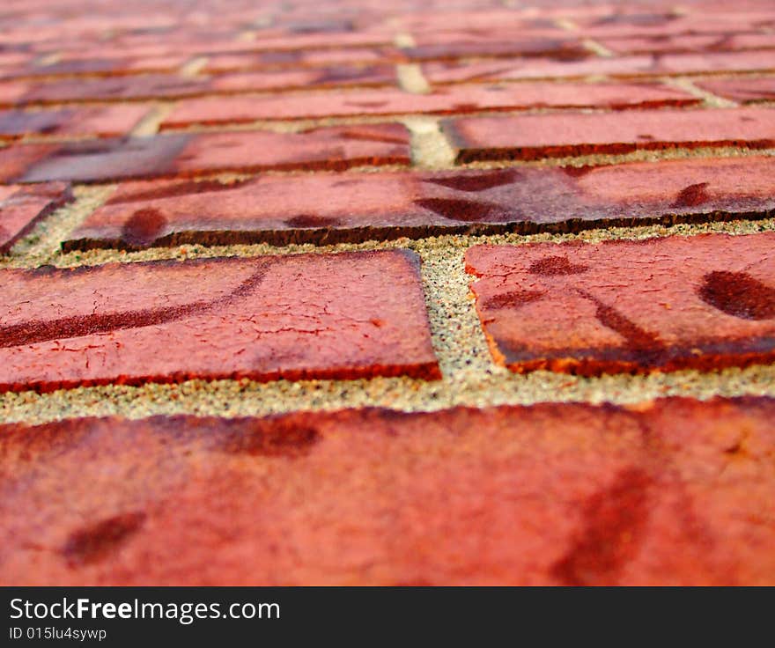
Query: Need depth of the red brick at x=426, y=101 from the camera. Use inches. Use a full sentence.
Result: Along the camera's viewing axis, the red brick at x=426, y=101 is 15.1 inches out.
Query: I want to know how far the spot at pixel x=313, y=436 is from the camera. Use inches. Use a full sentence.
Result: Looking through the camera, the spot at pixel x=313, y=436 is about 9.2 inches away.
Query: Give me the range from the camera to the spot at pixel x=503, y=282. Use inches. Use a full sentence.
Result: In this image, the depth of the spot at pixel x=503, y=282 is roughly 10.4 inches.
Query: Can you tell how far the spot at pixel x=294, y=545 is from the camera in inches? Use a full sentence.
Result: The picture puts the spot at pixel x=294, y=545 at a depth of 8.5 inches.
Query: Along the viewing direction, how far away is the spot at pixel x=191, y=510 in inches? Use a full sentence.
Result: The z-distance from the camera to the spot at pixel x=191, y=510 is 8.8 inches.
